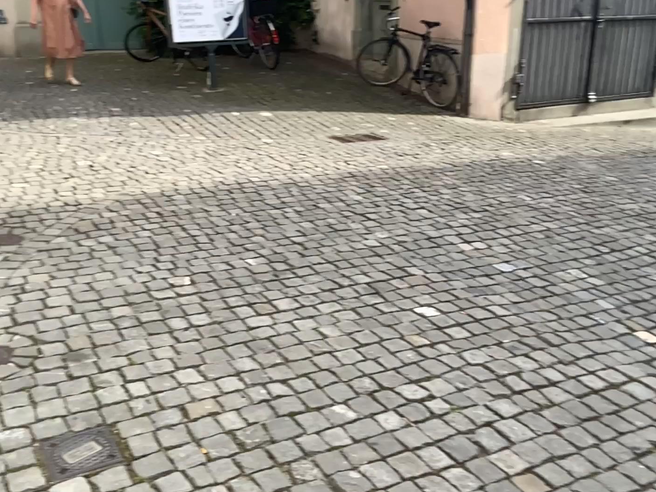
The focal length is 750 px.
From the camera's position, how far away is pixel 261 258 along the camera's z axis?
394 cm

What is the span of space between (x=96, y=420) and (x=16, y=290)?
124 cm

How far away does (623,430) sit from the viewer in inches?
99.9

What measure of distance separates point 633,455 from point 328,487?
1008 millimetres

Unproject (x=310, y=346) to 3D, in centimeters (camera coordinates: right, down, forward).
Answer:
(-7, 41, 300)

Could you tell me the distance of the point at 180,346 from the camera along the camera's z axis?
2.93 meters

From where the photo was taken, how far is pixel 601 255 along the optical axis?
4297 millimetres

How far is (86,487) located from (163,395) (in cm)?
52

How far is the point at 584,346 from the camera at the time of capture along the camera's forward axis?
10.3 feet

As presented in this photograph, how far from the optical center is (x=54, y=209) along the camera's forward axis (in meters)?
4.55

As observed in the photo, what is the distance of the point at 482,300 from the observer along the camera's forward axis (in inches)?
140

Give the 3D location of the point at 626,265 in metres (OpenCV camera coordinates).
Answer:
(1.65, 0.11, 4.17)

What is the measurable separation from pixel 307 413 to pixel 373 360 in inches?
18.9

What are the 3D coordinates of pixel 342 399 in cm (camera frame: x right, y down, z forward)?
(5, 54, 262)

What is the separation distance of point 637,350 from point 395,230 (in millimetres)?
1710

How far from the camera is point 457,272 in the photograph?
3899 millimetres

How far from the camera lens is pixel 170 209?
464cm

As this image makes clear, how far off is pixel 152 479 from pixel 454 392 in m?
1.13
